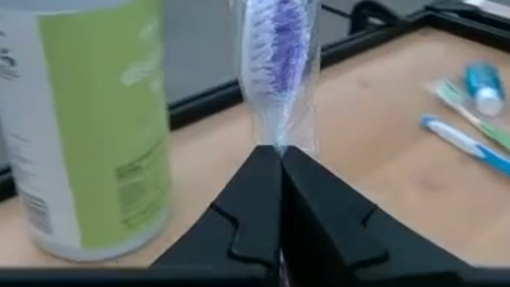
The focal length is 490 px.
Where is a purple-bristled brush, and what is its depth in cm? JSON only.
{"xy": [276, 32], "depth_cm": 10.1}
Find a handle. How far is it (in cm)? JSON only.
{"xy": [447, 132], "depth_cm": 45.7}
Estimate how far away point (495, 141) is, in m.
0.46
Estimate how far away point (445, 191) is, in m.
0.40
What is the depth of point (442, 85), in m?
0.54
